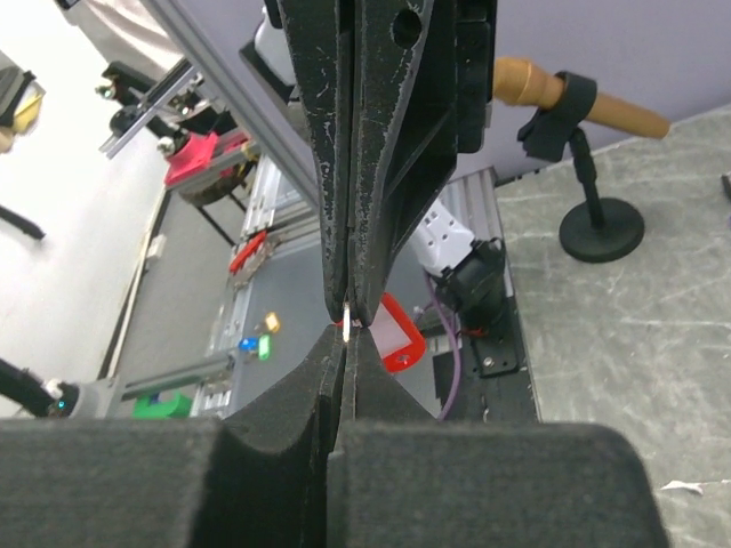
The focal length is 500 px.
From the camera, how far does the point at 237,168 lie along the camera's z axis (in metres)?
1.416

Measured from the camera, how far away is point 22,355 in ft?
7.224

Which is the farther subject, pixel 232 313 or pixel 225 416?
pixel 232 313

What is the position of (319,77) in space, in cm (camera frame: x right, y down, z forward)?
(-1.3, -5.5, 13.8)

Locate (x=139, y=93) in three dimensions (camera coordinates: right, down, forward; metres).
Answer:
(-0.580, -0.466, 1.266)

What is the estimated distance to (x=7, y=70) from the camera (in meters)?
2.588

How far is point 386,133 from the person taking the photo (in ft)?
0.442

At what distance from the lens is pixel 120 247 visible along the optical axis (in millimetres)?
2880

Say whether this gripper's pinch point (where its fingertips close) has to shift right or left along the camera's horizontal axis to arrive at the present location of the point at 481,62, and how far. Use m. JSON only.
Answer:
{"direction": "right", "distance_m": 0.043}

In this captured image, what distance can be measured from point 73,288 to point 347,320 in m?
2.811

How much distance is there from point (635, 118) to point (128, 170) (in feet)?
10.321

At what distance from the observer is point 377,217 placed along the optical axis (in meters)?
0.140

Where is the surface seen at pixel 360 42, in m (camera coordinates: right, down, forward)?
(-0.001, -0.062, 0.133)

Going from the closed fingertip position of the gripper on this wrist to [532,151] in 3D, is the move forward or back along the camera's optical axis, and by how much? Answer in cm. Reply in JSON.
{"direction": "forward", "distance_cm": 42.8}

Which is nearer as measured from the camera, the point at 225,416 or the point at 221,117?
the point at 225,416

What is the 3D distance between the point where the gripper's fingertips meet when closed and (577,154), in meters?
0.537

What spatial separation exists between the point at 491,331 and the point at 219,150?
3.444 ft

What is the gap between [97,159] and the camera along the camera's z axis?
2.906m

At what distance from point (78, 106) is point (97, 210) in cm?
64.1

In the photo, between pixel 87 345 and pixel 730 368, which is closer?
pixel 730 368

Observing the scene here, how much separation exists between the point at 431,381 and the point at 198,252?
2.320 m

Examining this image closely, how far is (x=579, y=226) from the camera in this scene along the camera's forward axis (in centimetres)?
70.3

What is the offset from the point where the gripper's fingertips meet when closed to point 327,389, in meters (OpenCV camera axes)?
(-0.002, 0.004, -0.056)

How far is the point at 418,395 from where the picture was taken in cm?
68.1

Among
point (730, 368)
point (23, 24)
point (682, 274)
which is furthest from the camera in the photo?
point (23, 24)

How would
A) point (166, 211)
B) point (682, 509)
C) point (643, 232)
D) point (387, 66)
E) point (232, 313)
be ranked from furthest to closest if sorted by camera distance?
point (166, 211) > point (232, 313) > point (643, 232) > point (682, 509) > point (387, 66)

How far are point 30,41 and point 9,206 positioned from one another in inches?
40.73
